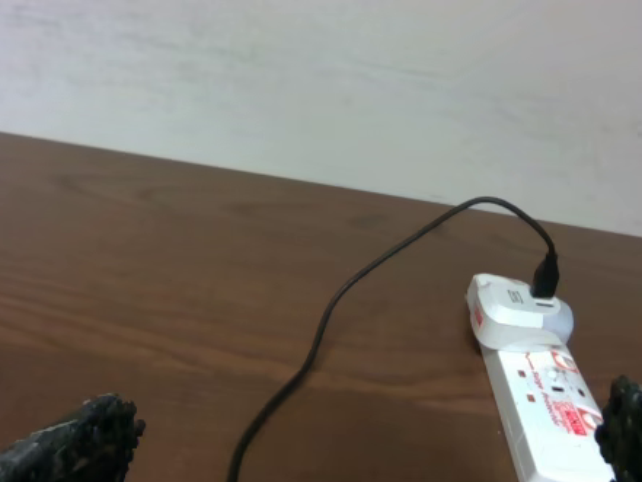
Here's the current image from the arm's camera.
Query: Can you tell how far the white adapter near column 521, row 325 is from the camera? In mm, please.
Result: 336 mm.
Query: How far apart sideways are the gripper tips and the white adapter, and in what direction? In mm, please.
Result: 118 mm right.
